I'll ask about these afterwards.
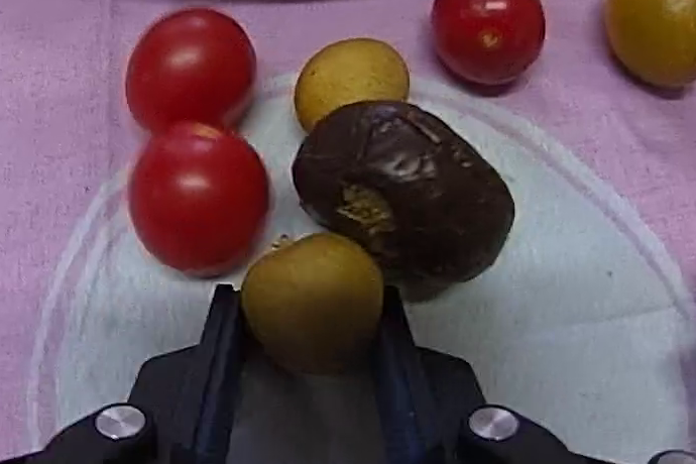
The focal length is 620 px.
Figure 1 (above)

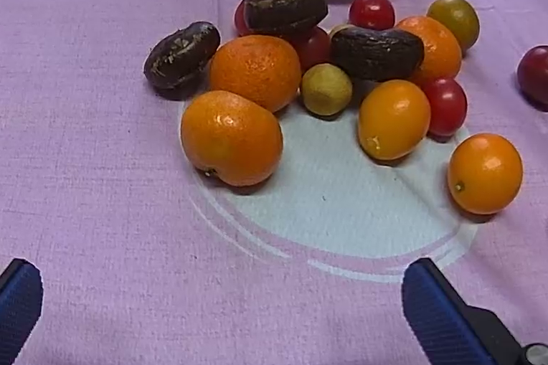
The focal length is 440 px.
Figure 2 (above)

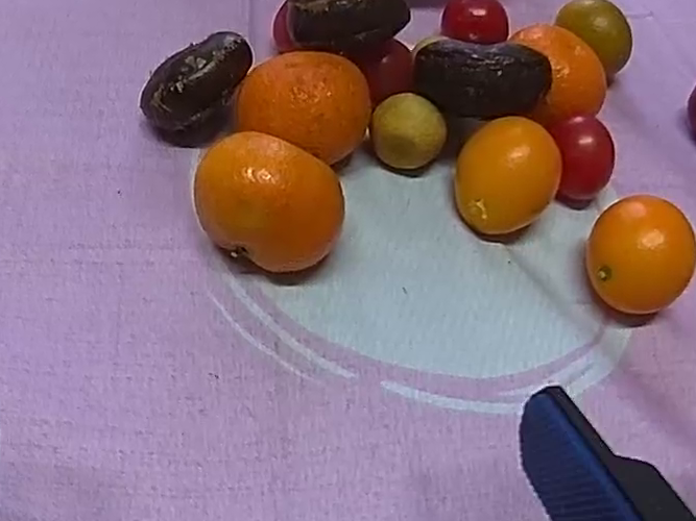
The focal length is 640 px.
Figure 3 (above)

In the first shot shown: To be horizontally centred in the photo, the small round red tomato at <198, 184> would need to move right.
